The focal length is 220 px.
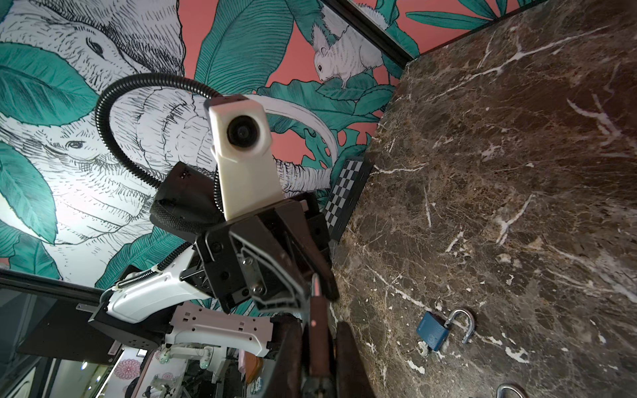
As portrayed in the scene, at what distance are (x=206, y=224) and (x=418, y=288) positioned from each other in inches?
13.47

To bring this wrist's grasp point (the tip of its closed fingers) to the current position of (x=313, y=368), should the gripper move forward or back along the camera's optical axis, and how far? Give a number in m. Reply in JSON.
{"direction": "back", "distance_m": 0.029}

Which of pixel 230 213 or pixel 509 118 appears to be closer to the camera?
pixel 230 213

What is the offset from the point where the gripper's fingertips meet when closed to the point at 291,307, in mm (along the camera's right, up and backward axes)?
(-13, -4, -34)

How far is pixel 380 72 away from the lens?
0.724 meters

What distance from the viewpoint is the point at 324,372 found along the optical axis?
0.210 feet

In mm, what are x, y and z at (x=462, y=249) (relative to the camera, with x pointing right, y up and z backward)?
(221, -61, -335)

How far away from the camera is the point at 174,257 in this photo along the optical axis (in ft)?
1.071

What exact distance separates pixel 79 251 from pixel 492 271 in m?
0.960

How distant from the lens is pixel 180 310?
42.5 centimetres

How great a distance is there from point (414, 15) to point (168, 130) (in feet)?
2.286

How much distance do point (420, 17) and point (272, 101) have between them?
430 mm

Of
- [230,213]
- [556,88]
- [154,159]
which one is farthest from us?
[154,159]

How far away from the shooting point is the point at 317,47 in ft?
2.159

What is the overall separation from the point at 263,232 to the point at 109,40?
0.709 m

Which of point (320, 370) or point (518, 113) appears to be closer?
point (320, 370)

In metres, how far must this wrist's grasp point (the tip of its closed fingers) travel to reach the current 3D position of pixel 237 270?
0.099

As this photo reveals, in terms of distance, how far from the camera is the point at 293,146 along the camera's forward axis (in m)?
0.706

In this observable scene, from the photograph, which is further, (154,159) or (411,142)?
(154,159)

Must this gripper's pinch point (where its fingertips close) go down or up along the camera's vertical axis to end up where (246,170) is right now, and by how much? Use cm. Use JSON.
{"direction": "up", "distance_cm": 7.4}

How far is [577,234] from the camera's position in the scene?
235 millimetres

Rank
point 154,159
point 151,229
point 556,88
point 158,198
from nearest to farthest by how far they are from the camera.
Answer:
point 158,198 → point 556,88 → point 154,159 → point 151,229

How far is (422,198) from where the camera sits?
17.35 inches

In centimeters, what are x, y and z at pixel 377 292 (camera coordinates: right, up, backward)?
(12.6, -16.4, -45.6)

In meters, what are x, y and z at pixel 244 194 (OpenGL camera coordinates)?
(-0.052, 0.008, -0.163)

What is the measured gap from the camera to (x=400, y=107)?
0.628 metres

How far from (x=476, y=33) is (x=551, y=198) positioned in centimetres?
39.2
